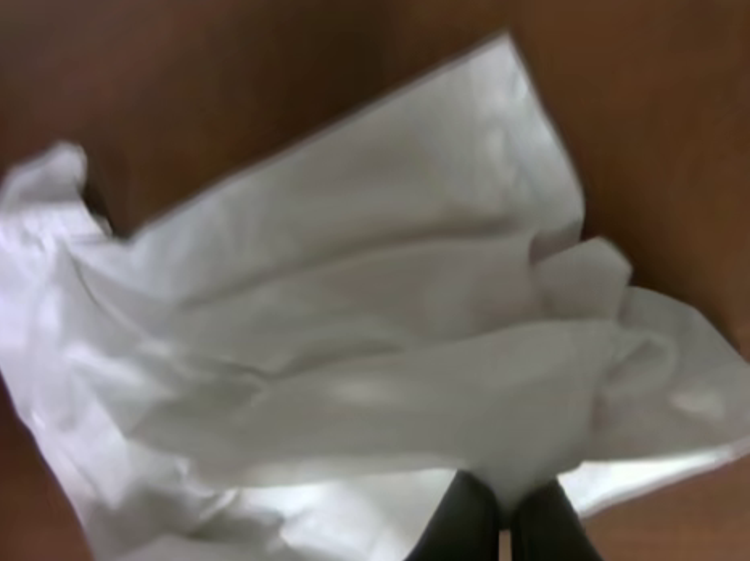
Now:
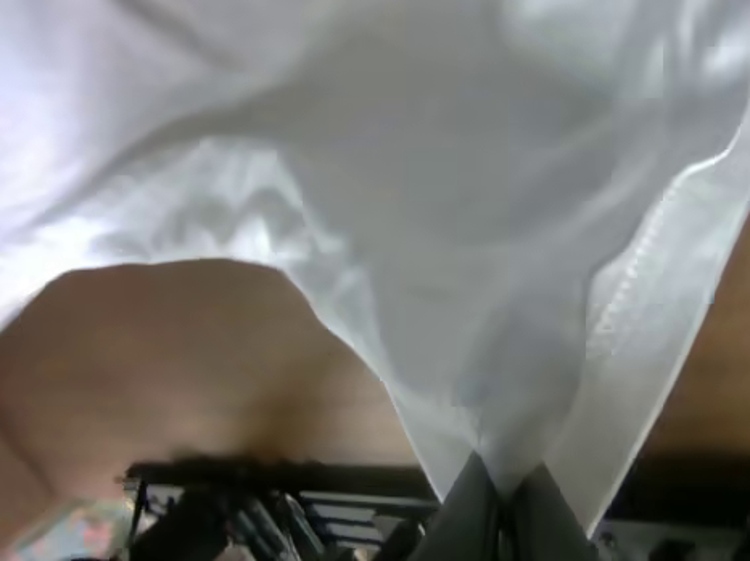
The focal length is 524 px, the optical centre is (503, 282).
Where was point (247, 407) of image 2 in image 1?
out of view
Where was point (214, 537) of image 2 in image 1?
out of view
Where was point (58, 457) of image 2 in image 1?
out of view
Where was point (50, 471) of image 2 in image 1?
out of view
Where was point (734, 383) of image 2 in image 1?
out of view
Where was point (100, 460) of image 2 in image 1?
out of view
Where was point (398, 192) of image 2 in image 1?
out of view
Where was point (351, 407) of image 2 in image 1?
out of view
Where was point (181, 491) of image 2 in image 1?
out of view
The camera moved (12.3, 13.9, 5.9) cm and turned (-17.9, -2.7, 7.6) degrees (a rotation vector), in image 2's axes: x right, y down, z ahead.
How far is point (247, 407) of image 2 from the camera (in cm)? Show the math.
Same point in image 1: out of view, so can't triangulate
Depth by eye ≈ 42.7 cm
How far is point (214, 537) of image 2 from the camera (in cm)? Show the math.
Same point in image 1: out of view, so can't triangulate
Depth by eye ≈ 46.2 cm
